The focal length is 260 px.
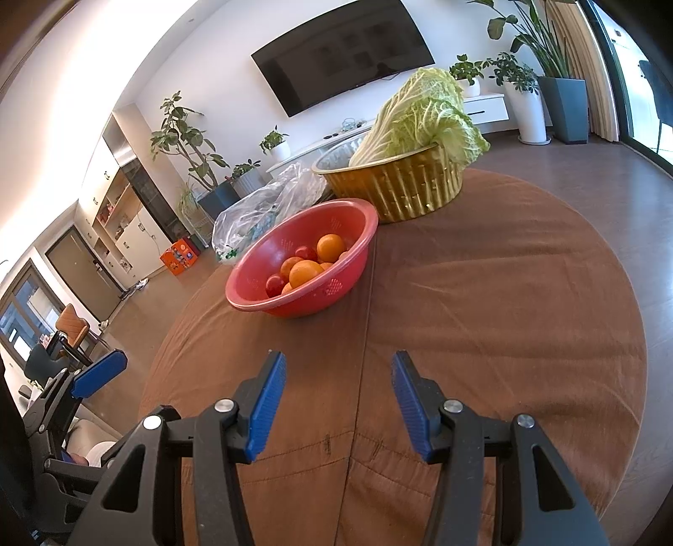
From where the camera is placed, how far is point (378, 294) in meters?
0.255

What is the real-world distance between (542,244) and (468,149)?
0.411 feet

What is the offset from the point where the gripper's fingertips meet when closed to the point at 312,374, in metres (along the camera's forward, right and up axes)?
(0.088, -0.023, -0.036)

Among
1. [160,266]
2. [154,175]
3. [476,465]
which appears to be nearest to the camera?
[476,465]

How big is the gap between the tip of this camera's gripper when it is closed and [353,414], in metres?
0.069

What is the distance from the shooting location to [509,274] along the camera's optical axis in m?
0.194

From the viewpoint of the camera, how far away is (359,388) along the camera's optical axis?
0.187m

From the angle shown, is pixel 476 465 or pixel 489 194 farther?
pixel 489 194

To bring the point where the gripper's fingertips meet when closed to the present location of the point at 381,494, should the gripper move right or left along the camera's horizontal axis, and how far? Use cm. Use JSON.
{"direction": "right", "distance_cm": 2.6}

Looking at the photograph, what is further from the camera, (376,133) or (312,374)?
(376,133)

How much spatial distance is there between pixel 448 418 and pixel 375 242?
27.6cm

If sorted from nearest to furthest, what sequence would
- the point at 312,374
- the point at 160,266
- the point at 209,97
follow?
the point at 312,374
the point at 209,97
the point at 160,266

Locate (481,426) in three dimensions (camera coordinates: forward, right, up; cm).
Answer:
(6.3, 4.5, -4.2)

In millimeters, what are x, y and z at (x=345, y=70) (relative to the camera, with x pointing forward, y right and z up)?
(1497, 66, 1773)

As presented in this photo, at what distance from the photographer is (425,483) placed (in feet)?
0.374

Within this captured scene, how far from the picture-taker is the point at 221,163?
6.976 ft

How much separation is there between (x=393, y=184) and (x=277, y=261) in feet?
0.616

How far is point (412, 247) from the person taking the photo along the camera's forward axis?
0.285 metres

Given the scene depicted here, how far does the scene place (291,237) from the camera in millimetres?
361

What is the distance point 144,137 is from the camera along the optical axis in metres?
1.966

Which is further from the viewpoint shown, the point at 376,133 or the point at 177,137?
the point at 177,137

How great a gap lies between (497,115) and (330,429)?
2.121m

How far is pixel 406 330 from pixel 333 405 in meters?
0.084

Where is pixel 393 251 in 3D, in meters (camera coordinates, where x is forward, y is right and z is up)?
(0.295, 0.065, 0.047)

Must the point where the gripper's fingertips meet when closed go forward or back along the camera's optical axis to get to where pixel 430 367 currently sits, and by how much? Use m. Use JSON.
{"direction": "forward", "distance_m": 0.044}

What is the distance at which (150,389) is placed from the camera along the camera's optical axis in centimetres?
31.8

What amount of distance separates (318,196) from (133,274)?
16.388 ft
